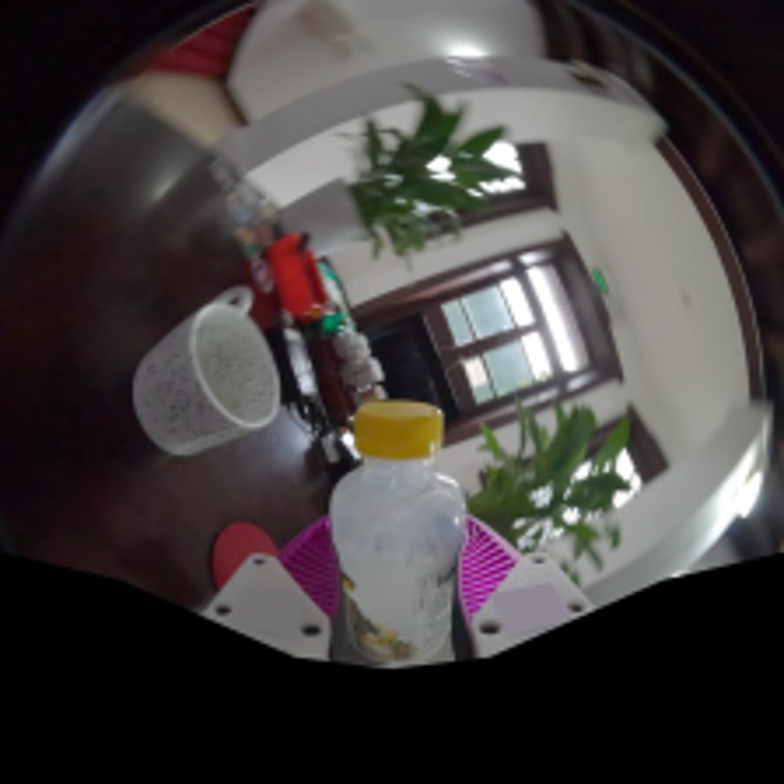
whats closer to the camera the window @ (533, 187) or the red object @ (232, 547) the red object
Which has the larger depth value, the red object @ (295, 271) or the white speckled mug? the red object
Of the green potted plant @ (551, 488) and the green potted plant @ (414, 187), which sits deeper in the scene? the green potted plant @ (551, 488)
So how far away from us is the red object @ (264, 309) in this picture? 39.5 centimeters
